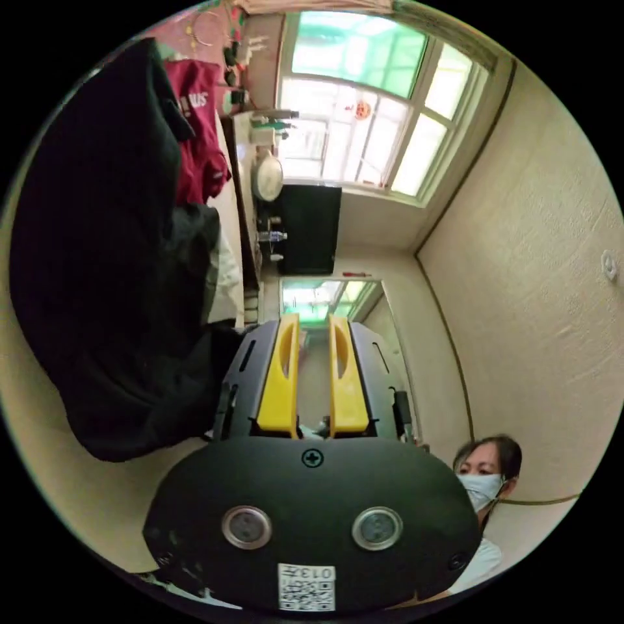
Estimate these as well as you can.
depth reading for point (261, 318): 159.4 centimeters
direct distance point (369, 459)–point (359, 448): 0.5 centimeters
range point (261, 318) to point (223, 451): 161.6 centimeters
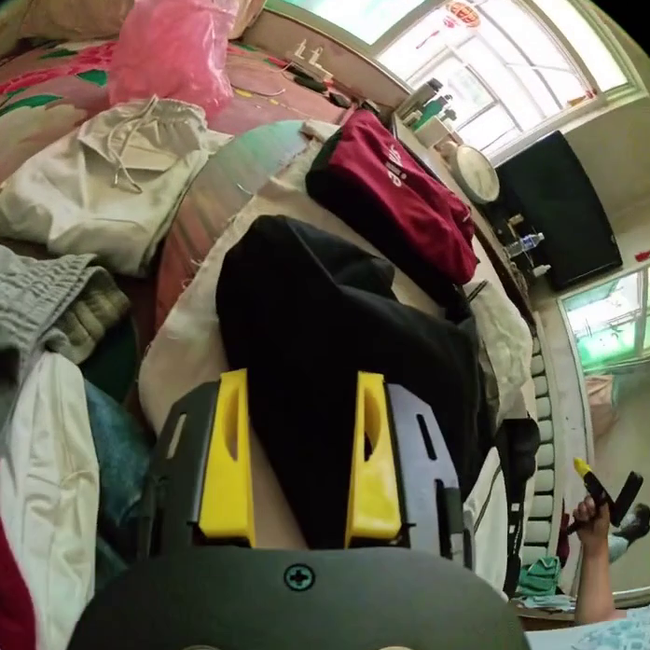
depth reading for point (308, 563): 4.0 centimeters
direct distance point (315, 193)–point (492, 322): 41.1 centimeters
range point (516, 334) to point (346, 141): 48.2 centimeters
